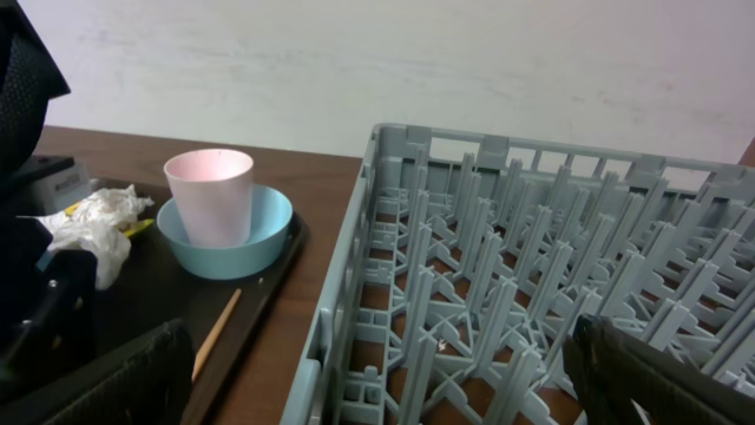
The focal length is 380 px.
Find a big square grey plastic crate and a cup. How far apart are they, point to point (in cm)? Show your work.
Big square grey plastic crate: pixel (662, 266), depth ≈ 41.6 cm
Cup: pixel (224, 204), depth ≈ 32.9 cm
Difference in the image plane ≈ 45.0 cm
Depth difference = 41.6 − 32.9 = 8.7 cm
Total distance = √(difference in the image plane² + depth difference²) = √(45.0² + 8.7²) = 45.8 cm
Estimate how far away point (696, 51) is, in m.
0.513
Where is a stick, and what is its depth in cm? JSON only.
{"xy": [208, 344], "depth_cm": 27.8}
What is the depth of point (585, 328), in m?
0.090
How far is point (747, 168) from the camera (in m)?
0.449
